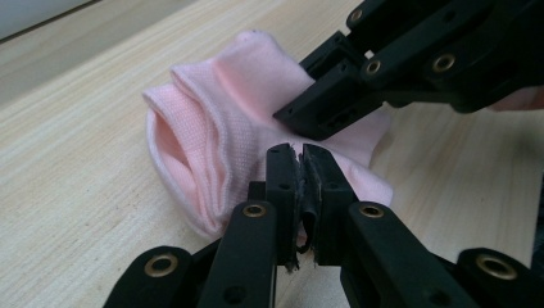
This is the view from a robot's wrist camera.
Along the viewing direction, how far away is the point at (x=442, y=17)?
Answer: It's about 76 mm away.
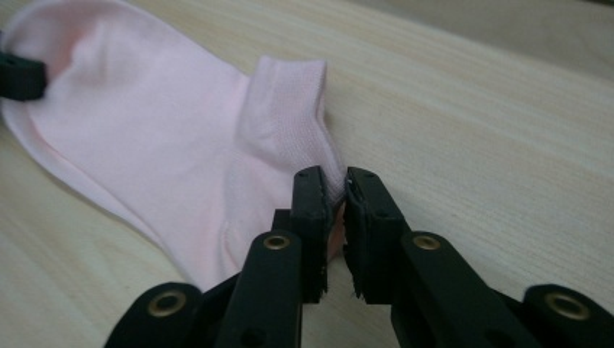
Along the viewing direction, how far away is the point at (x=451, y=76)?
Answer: It's about 144 mm away.
